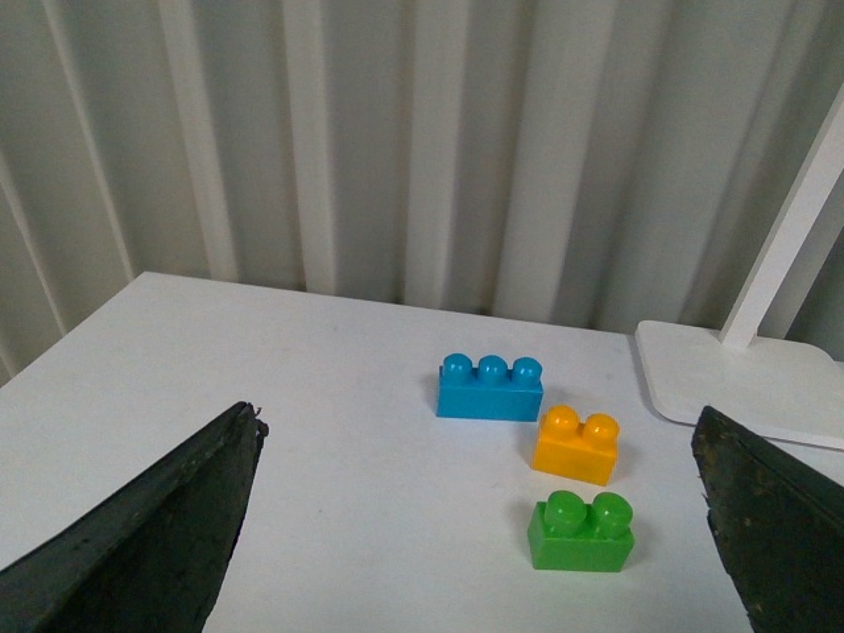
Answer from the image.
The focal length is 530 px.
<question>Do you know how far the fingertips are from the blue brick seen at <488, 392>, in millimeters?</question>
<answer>393</answer>
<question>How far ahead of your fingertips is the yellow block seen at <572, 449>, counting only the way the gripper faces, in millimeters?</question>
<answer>245</answer>
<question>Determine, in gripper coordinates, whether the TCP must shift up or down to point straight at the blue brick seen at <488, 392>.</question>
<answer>down</answer>
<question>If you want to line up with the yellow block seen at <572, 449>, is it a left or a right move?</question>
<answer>right</answer>
